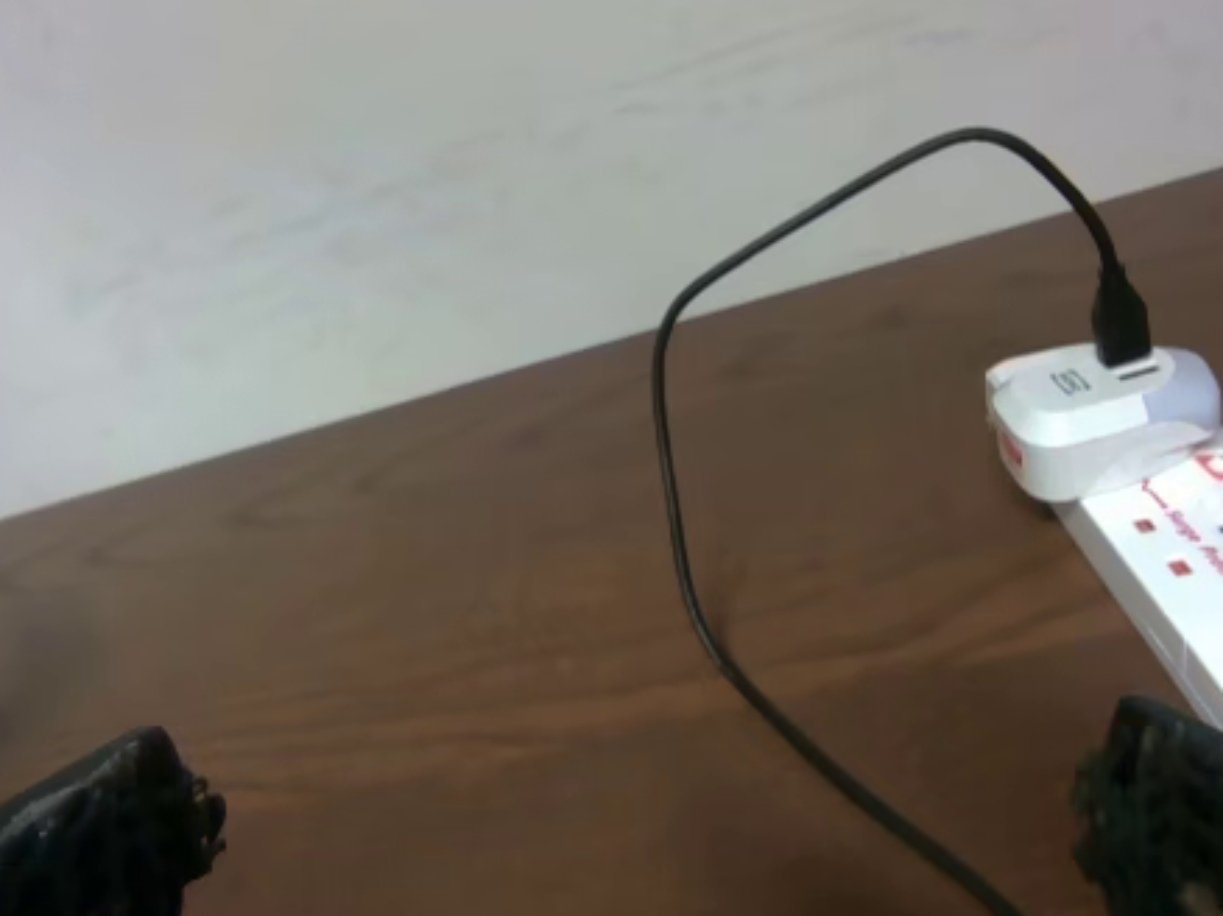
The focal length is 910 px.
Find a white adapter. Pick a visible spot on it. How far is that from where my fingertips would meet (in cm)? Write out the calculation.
Where the fingertips would meet: pixel (618, 796), depth ≈ 9.5 cm
White adapter: pixel (1095, 425), depth ≈ 30.1 cm
Ahead = object depth - fingertip depth = 30.1 - 9.5 = 20.6 cm
Right of the fingertips ≈ 15.9 cm
Down from the fingertips ≈ -4.7 cm
Straight-line distance = √(ahead² + right² + down²) = √(20.6² + 15.9² + (-4.7)²) = 26.4 cm
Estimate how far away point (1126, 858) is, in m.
0.087
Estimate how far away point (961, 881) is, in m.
0.240
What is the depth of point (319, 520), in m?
0.535
